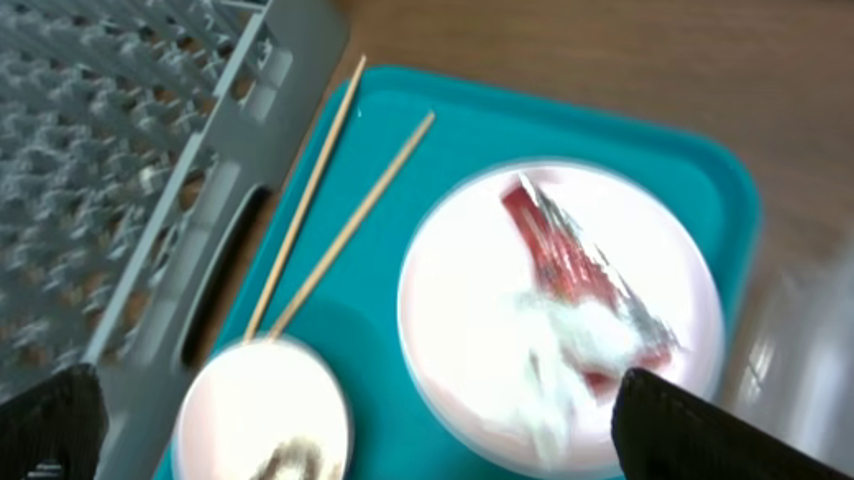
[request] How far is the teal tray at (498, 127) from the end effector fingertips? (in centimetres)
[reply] approx. 32.3 cm
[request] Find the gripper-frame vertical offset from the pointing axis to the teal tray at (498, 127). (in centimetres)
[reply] 4.2 cm down
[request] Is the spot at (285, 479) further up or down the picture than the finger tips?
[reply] down
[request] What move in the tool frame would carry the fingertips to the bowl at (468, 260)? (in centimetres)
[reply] 7.3 cm right, 11.3 cm down, 23.6 cm forward
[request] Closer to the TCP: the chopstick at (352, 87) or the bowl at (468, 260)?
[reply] the bowl
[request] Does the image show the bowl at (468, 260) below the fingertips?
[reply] no
